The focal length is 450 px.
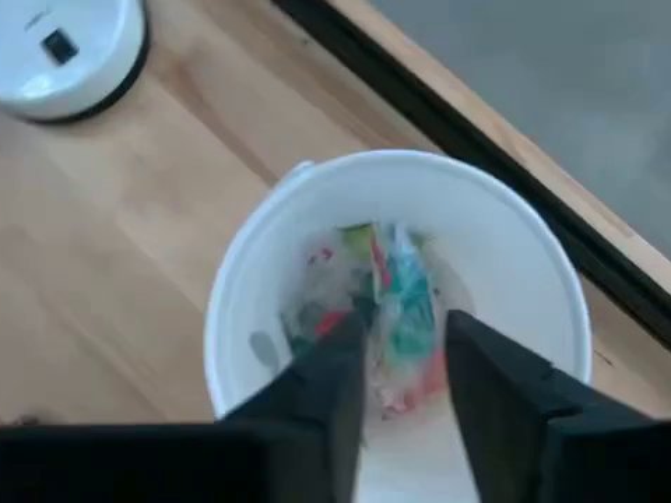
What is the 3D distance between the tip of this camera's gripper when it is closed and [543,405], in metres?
0.05

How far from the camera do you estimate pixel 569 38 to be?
1.20m

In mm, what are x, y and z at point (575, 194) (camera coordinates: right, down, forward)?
(152, -36, 278)

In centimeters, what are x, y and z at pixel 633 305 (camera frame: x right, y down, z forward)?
(18.5, 3.3, 26.8)

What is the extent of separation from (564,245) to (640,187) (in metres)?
1.09

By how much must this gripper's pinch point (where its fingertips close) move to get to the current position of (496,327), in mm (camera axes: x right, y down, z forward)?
(63, 19, 113)

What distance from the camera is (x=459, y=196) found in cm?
19.0

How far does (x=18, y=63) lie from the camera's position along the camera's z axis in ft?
0.98

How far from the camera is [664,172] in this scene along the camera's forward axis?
1.13 metres

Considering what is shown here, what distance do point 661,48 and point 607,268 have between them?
1294mm

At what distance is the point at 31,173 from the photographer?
1.053 feet

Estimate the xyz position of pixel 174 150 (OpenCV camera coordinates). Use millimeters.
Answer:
(-108, -68, 314)

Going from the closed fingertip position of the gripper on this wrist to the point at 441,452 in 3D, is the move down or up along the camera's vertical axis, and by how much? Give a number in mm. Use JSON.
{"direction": "down", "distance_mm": 73}

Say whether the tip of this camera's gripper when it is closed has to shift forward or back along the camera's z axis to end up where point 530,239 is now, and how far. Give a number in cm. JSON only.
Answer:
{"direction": "forward", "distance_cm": 6.8}

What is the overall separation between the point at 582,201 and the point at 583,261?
0.125 ft

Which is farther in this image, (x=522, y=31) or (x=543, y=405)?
(x=522, y=31)

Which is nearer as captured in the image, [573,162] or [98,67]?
[98,67]

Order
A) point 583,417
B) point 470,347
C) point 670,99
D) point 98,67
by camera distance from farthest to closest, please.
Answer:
point 670,99 → point 98,67 → point 470,347 → point 583,417

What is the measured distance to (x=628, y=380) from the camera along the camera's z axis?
266 mm

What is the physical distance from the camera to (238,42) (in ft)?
1.05

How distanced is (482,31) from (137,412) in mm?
1290

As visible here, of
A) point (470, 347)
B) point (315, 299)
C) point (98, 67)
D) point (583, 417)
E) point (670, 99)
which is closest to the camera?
point (583, 417)

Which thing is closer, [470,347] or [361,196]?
[470,347]

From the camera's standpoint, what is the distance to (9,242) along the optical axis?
0.32m

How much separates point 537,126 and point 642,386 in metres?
1.06

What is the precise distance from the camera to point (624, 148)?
1.15 m

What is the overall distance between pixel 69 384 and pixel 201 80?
0.716 feet
